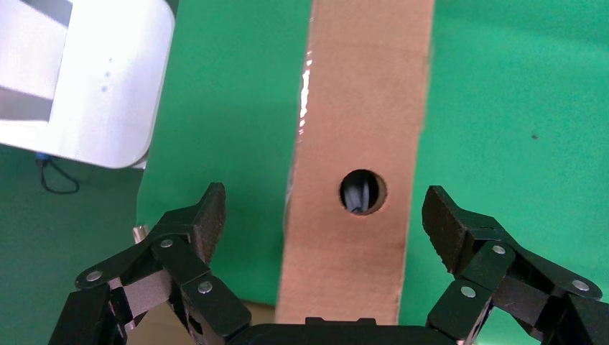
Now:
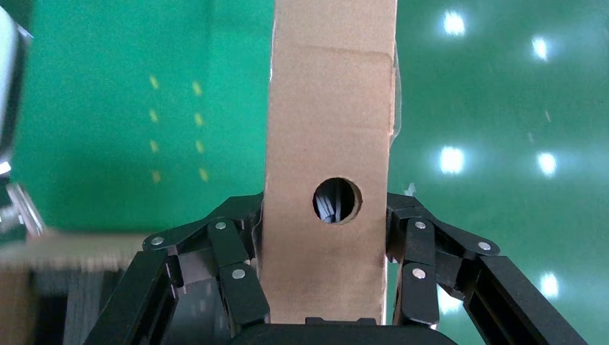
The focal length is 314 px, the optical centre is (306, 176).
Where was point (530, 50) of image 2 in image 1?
out of view
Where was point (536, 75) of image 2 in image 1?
out of view
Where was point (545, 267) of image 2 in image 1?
out of view
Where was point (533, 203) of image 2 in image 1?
out of view
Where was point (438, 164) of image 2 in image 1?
out of view
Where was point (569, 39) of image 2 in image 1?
out of view
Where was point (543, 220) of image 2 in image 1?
out of view
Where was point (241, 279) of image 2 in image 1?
on the gripper
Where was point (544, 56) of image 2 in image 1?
out of view
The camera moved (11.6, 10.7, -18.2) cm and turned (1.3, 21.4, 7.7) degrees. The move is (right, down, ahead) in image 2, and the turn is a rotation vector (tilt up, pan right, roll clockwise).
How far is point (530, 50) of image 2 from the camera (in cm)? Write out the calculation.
Match in image 1: out of view, so can't triangulate
Estimated depth ≈ 62.1 cm
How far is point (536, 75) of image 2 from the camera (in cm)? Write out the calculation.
Match in image 1: out of view, so can't triangulate
Estimated depth ≈ 62.0 cm
